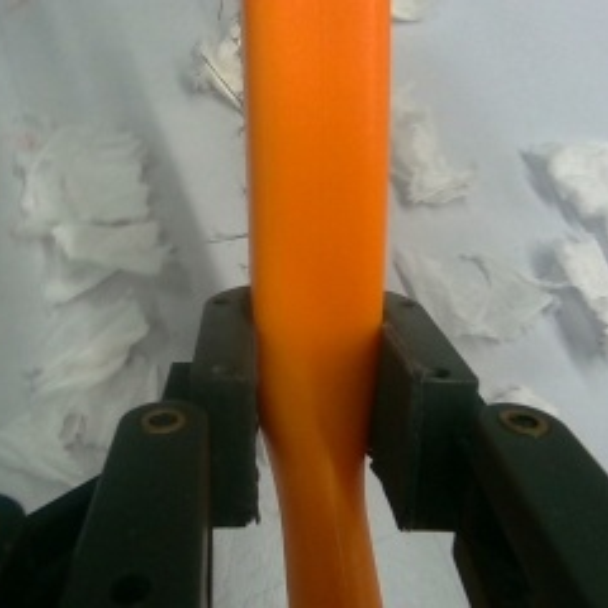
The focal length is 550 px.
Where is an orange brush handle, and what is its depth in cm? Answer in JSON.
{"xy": [315, 41], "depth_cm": 7.7}
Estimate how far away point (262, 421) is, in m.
0.10
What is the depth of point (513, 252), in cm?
23.2
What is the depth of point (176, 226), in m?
0.22
